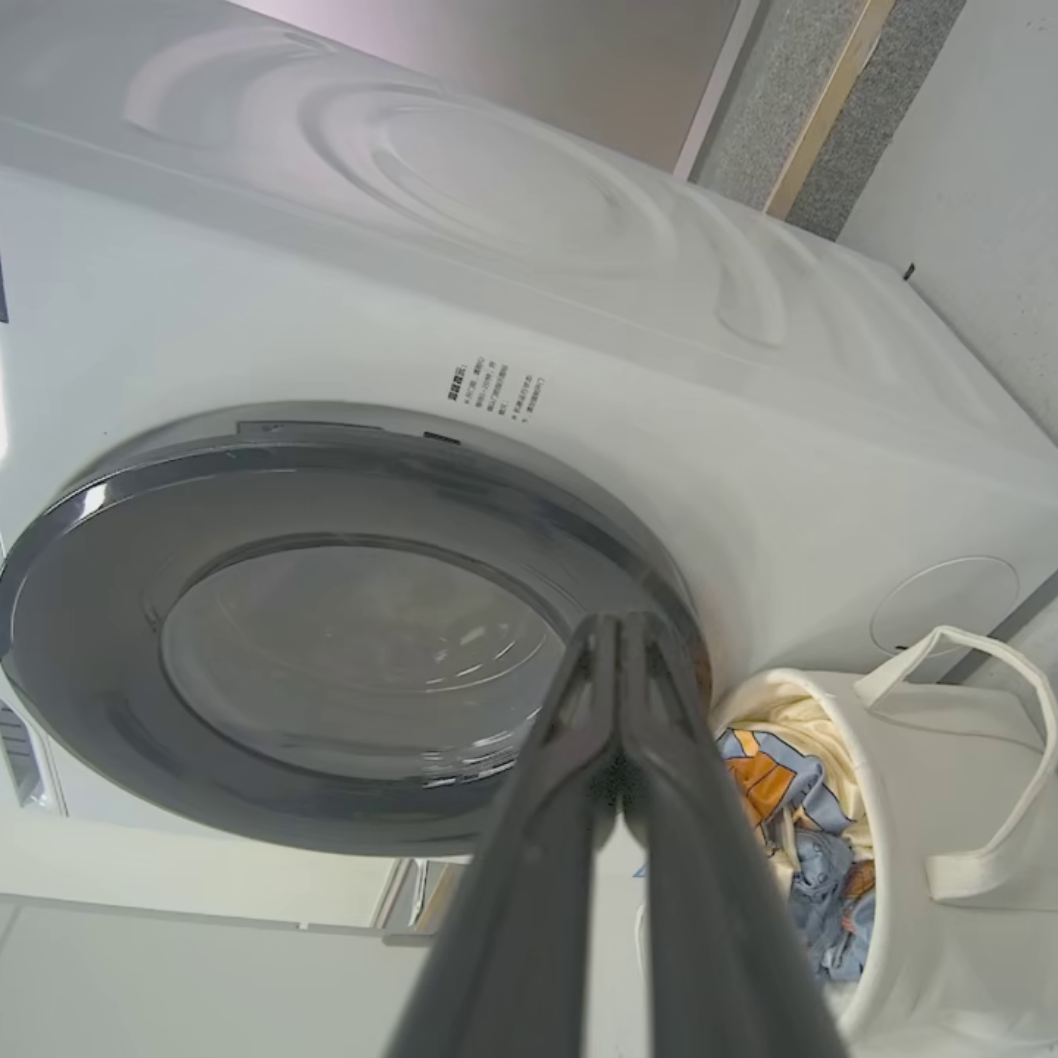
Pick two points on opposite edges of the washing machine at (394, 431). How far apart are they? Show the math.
Physical size ≈ 71.3 cm
Edge pixels: (394, 66), (394, 854)
Size in the image = 854 - 66 = 788 px
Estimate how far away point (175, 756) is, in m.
0.585
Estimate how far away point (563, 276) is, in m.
0.448
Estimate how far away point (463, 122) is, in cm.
61.3
